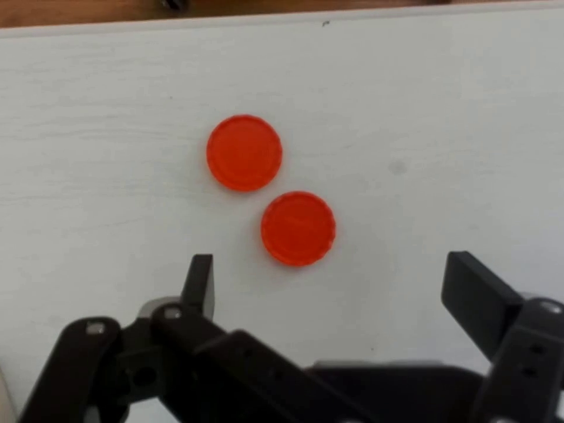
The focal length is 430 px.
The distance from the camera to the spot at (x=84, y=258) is 173 millimeters.
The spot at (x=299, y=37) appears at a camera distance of 183 millimeters.
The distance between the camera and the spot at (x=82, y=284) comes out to 174 millimeters.
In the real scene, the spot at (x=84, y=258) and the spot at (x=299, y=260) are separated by 89 millimeters, point to point.
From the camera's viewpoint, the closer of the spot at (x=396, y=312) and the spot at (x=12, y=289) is the spot at (x=12, y=289).
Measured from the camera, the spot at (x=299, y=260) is 181 millimeters away.
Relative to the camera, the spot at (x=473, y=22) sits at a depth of 194 millimeters.
